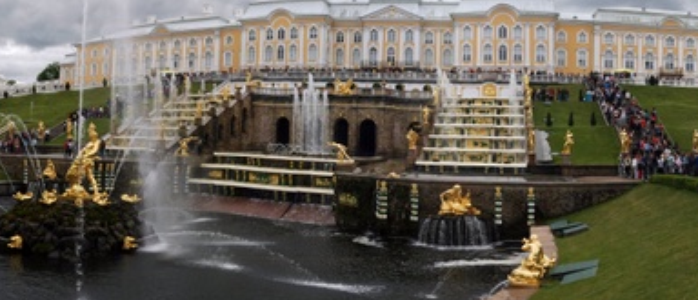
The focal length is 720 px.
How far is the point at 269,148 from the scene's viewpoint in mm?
41263

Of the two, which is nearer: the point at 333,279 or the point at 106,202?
the point at 333,279

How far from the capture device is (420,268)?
62.9 feet

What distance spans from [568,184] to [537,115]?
69.4 feet

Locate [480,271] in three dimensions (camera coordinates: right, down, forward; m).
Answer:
(3.41, 3.15, 18.72)

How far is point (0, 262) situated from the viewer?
1832 cm

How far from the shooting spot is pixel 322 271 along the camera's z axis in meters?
18.5

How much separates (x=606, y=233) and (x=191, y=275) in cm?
1107

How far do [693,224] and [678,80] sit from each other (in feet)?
191

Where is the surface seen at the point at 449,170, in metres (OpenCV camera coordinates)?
(4.22, 0.83, 30.10)

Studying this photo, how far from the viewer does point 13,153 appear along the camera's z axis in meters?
41.3

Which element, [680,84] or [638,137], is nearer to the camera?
[638,137]

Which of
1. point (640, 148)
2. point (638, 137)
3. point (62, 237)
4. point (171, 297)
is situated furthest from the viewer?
point (638, 137)

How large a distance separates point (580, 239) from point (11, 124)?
43.9m

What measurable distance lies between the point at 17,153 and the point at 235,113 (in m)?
12.8

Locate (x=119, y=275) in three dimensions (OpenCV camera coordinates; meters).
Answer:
(-5.58, 3.03, 17.47)

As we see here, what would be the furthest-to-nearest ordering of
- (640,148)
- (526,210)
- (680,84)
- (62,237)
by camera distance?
(680,84) > (640,148) > (526,210) > (62,237)

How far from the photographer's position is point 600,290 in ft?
41.3

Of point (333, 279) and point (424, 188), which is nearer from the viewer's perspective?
point (333, 279)

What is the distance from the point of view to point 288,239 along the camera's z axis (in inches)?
926

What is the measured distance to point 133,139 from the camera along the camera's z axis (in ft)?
121

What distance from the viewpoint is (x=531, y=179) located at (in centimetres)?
2733

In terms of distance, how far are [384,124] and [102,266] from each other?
24.0 metres
